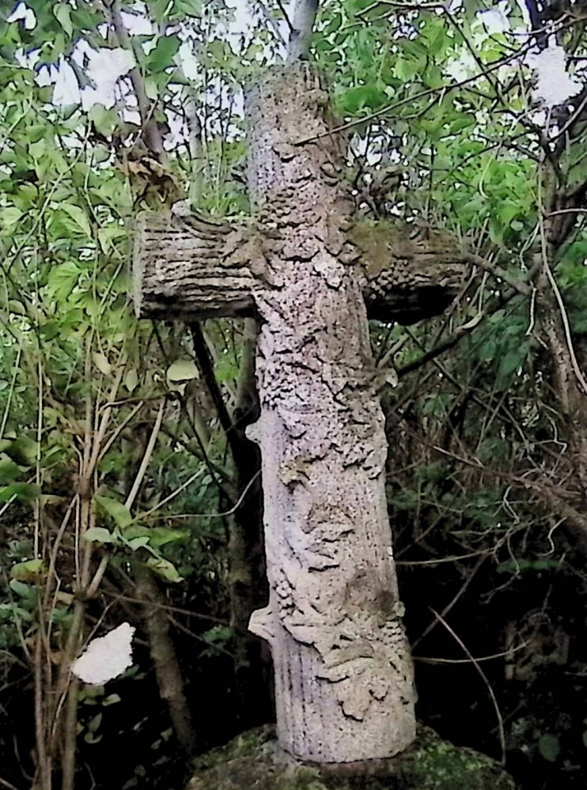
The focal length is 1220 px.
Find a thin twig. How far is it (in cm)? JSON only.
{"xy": [484, 679], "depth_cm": 188.9}
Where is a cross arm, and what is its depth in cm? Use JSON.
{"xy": [193, 267], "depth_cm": 167.0}
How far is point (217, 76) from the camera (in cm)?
233.2
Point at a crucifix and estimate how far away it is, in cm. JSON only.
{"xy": [315, 409], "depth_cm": 167.9}
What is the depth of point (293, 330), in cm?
169.7
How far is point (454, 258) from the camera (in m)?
1.78
